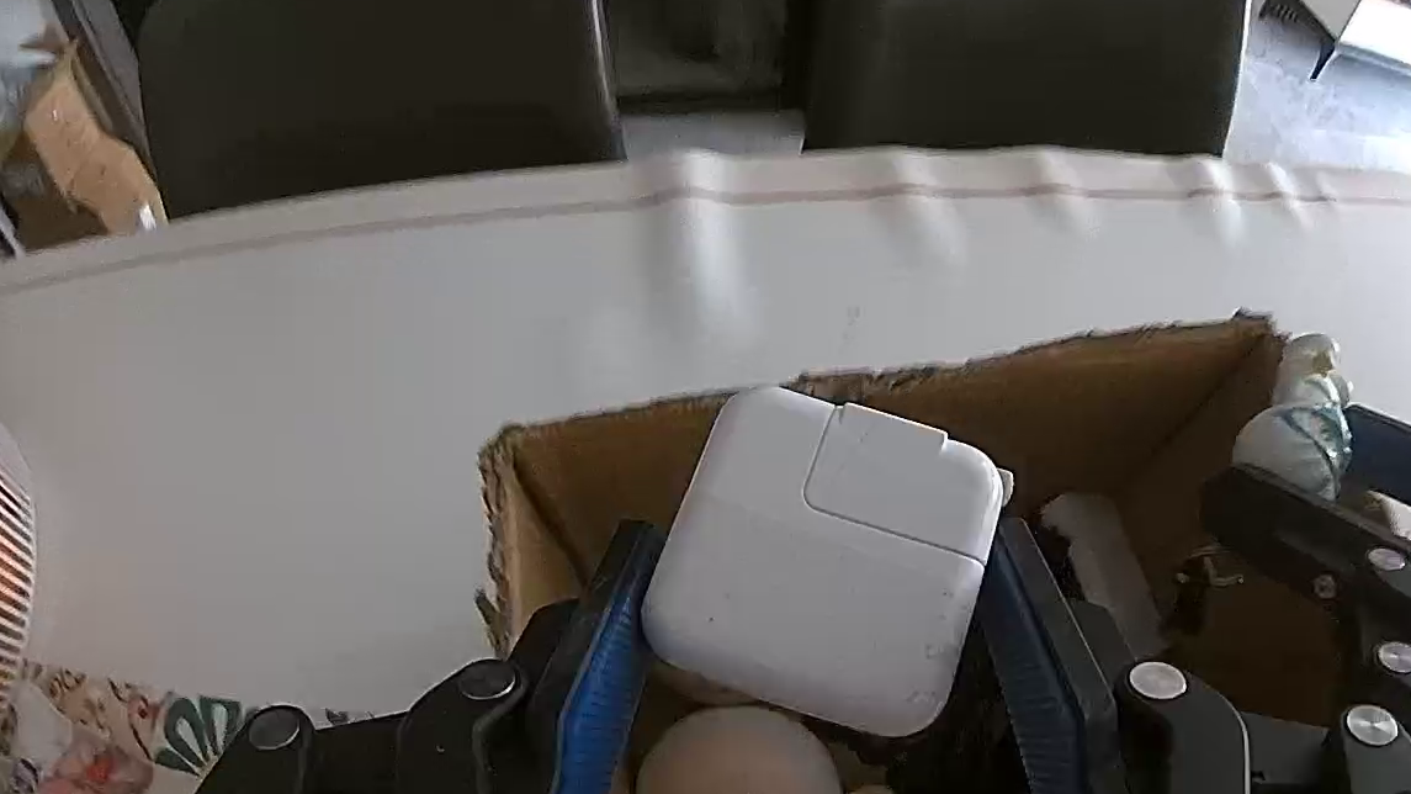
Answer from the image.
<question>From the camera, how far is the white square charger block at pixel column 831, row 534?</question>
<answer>100 millimetres</answer>
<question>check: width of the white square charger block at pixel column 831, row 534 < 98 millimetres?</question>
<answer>Yes</answer>
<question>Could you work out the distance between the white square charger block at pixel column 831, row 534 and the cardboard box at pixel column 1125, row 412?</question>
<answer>167 millimetres</answer>
